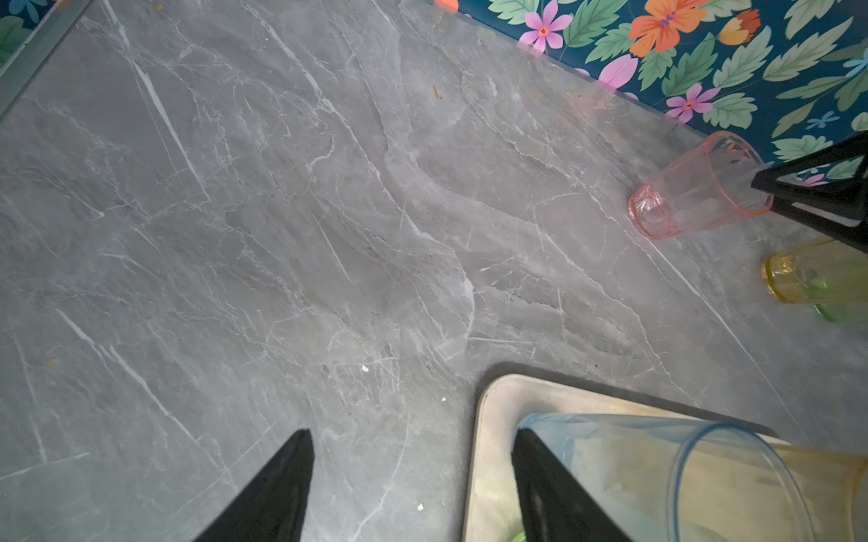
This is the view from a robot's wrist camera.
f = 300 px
how far r the fingers from the short pink tumbler
Options: 14.0 inches | 42.8 inches | 24.5 inches
-> 14.0 inches
